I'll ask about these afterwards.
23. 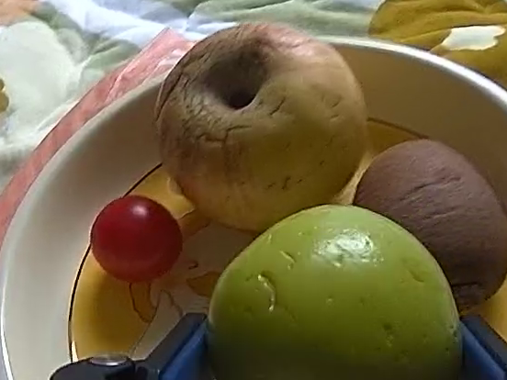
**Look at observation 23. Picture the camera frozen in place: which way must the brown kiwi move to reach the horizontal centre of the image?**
left

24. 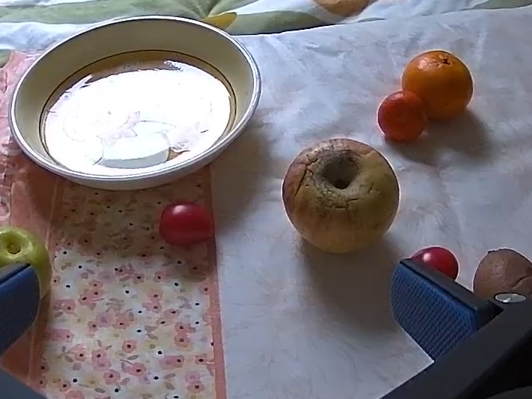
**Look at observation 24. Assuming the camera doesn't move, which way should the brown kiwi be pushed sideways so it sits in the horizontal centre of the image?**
left

